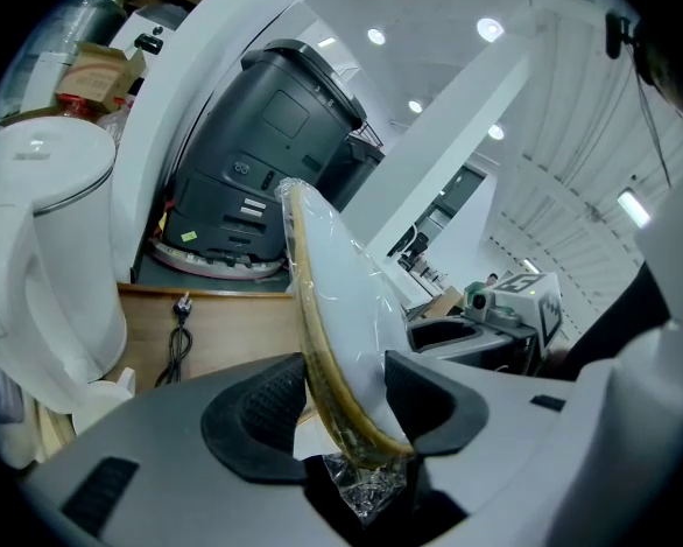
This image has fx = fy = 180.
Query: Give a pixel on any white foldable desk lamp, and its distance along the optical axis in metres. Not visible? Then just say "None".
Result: None
